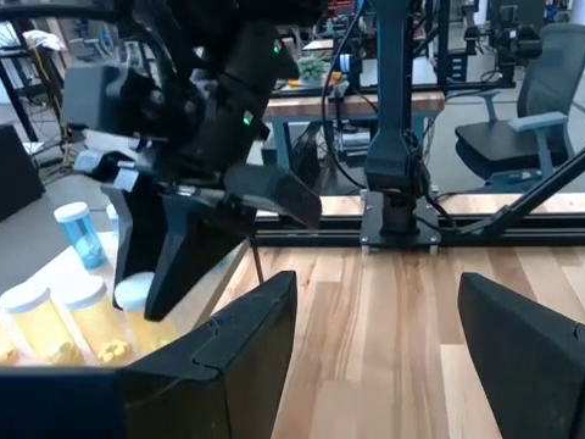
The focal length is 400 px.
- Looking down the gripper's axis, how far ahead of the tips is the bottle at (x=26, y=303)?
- 12.2 cm in the pointing direction.
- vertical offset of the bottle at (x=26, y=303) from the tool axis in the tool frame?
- The gripper should go 7.9 cm down.
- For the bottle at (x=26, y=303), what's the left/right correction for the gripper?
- Close to 22.0 cm left.
